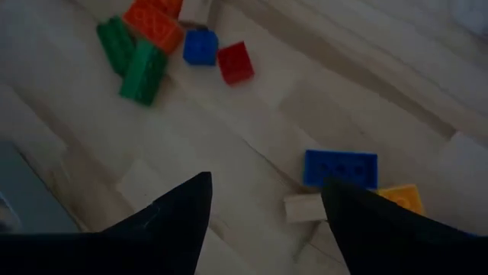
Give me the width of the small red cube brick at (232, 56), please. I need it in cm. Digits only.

3.2

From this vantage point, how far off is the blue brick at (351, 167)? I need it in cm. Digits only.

22.6

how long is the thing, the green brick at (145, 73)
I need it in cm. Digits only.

6.1

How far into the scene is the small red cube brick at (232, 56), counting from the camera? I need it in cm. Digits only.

25.7

